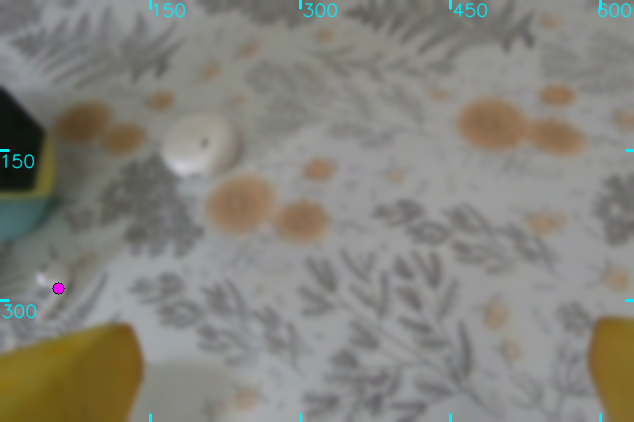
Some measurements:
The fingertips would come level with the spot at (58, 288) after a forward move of five inches.
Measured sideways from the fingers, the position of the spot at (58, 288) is seven inches to the left.
